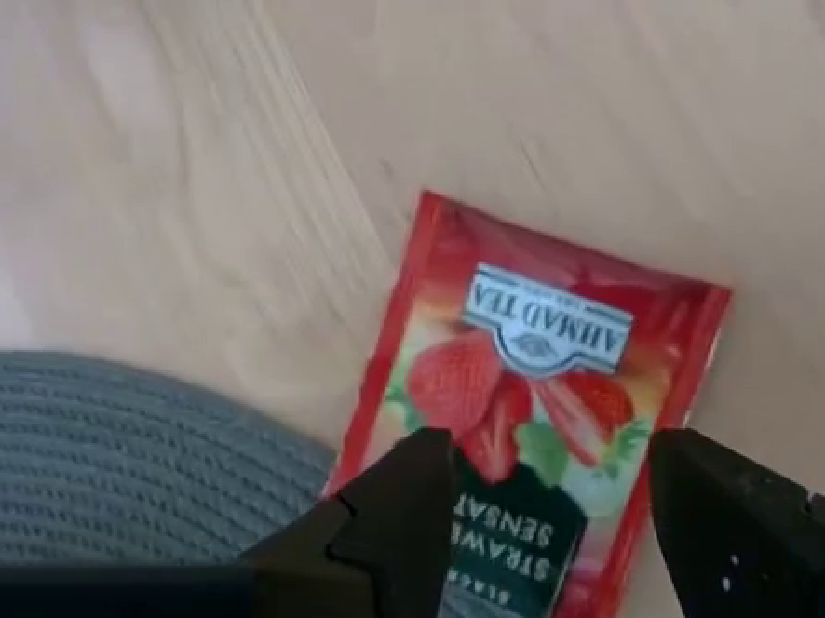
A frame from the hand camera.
1. whats the distance to the red strawberry sachet @ x=546, y=343 from the gripper fingers
[inches] Answer in JSON.
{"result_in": 0.8}
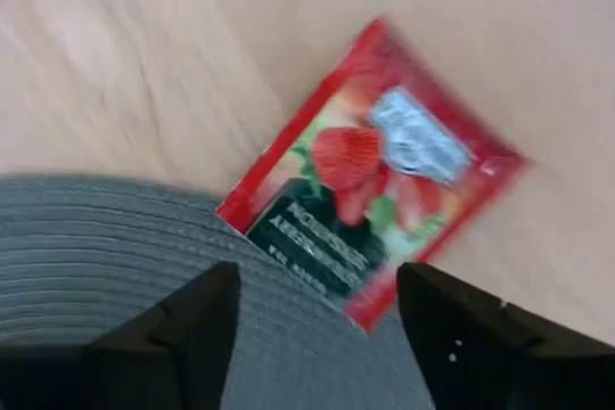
2. whats the distance to the red strawberry sachet @ x=384, y=166 from the gripper fingers
[inches] Answer in JSON.
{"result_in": 1.4}
